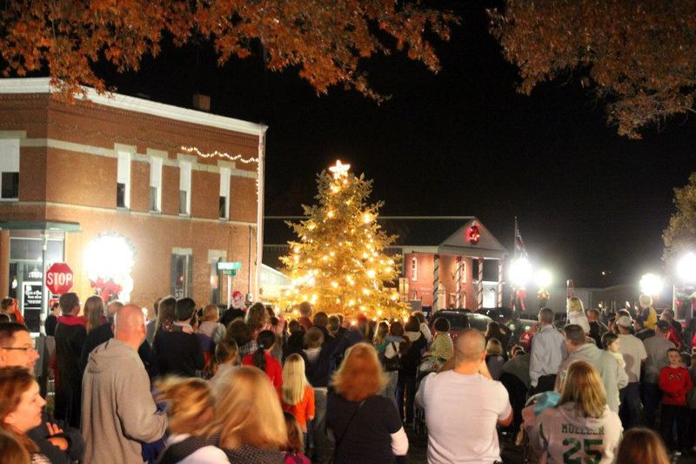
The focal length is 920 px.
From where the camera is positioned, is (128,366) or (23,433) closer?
(23,433)

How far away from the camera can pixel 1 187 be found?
104 feet

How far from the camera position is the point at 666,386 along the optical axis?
47.1 ft

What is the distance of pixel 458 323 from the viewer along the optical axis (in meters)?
31.2

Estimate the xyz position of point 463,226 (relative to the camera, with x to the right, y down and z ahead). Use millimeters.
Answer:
(8051, -365, 64188)

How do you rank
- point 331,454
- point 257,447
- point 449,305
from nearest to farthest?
point 257,447
point 331,454
point 449,305

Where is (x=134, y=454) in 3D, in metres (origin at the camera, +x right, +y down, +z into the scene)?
(-1.67, 1.74, 7.18)

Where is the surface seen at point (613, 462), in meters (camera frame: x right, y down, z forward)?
(1.99, 1.73, 6.89)

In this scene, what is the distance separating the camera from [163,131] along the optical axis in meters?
35.2

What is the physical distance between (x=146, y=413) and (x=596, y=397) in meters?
3.42

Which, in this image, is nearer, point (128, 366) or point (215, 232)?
point (128, 366)

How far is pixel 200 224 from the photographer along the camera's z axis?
121ft

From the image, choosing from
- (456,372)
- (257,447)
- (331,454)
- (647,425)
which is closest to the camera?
(257,447)

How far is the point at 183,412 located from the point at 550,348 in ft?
29.2

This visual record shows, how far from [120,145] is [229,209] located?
6.28 metres

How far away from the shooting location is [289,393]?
1017 centimetres

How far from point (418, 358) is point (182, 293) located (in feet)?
70.2

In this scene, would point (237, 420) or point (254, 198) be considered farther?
point (254, 198)

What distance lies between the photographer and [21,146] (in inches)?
1235

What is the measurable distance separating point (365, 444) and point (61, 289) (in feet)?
65.7

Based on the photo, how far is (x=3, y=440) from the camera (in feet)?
13.2

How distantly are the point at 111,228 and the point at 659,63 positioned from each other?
77.1 feet

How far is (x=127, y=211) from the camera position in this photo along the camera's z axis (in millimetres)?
34125
